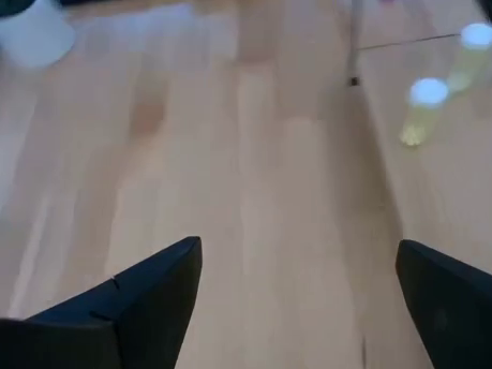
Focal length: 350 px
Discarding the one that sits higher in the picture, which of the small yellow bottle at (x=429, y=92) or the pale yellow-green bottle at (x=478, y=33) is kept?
the small yellow bottle

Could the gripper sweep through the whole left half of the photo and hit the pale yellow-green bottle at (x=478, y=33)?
no

